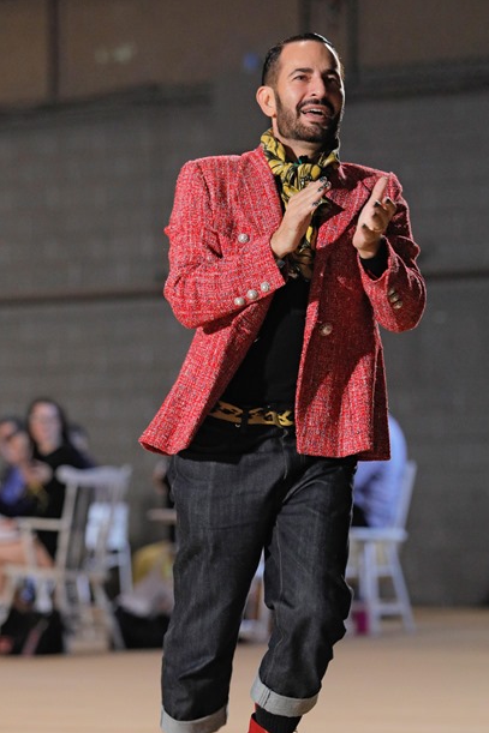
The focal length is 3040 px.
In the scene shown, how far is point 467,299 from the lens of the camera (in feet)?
61.5

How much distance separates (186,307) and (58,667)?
25.6 ft

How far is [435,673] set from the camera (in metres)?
10.4

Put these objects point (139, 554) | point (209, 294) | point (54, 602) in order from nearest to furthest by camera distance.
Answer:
point (209, 294), point (54, 602), point (139, 554)

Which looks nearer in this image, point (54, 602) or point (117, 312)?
point (54, 602)

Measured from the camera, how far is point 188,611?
4.01m

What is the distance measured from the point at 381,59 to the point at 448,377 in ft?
6.81

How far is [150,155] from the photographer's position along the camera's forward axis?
19.9 meters

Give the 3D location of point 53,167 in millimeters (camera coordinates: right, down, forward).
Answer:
(-1277, -1333, 20331)

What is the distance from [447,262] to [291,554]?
14.9 metres

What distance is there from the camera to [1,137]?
2057 cm

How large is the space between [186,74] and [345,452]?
16009 millimetres

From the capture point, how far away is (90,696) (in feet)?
30.3

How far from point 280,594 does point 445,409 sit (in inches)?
583

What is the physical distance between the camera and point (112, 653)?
1320 centimetres

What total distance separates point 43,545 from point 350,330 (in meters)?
9.68

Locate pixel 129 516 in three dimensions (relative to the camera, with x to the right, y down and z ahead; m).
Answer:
(-0.75, 0.98, 19.74)

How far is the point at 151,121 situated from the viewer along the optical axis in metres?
19.9

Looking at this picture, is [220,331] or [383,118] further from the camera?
[383,118]

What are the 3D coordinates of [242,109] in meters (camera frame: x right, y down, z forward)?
(-0.02, -1.63, 19.26)

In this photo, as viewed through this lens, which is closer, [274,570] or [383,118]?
[274,570]

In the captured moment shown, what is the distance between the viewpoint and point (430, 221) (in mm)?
18967

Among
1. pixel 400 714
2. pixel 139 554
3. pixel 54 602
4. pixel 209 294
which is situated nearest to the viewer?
pixel 209 294
